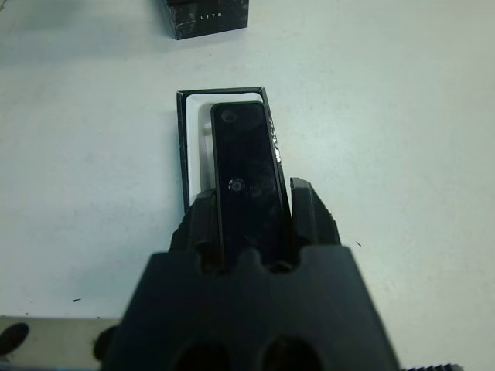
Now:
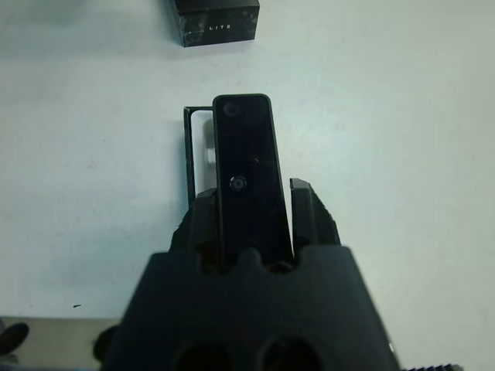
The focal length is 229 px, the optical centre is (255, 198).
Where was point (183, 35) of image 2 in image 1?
[175, 27]
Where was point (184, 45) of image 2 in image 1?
[177, 38]
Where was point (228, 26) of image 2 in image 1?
[219, 14]
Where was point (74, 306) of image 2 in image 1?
[74, 300]
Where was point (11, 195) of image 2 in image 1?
[12, 192]
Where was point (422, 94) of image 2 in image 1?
[428, 70]
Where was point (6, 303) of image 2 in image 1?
[8, 299]
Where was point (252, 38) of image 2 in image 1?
[245, 26]
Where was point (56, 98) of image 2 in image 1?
[54, 97]
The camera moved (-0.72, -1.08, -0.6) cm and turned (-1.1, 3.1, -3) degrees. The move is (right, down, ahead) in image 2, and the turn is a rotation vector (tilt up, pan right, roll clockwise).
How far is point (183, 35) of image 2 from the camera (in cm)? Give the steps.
In image 1: (175, 27)
Lens distortion: small
Corrected for the turn = (175, 27) rotated by (1.1, -3.1, 3) degrees = (169, 12)
Parallax in y = 12 - 35 = -23 px
Pixels from centre = 12 - 198 = -186 px
Depth = (focal length × move down - pixels from centre × move ahead) / parallax = (229 × (-1.08) - (-186) × (-0.6)) / (-23) = (-247.32 - 111.6) / (-23) = -358.92 / (-23) = 15.6 cm
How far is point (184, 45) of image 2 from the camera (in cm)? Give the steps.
In image 1: (177, 38)
Lens distortion: small
Corrected for the turn = (177, 38) rotated by (1.1, -3.1, 3) degrees = (171, 24)
Parallax in y = 24 - 45 = -21 px
Pixels from centre = 24 - 198 = -174 px
Depth = (focal length × move down - pixels from centre × move ahead) / parallax = (229 × (-1.08) - (-174) × (-0.6)) / (-21) = (-247.32 - 104.4) / (-21) = -351.72 / (-21) = 16.7 cm
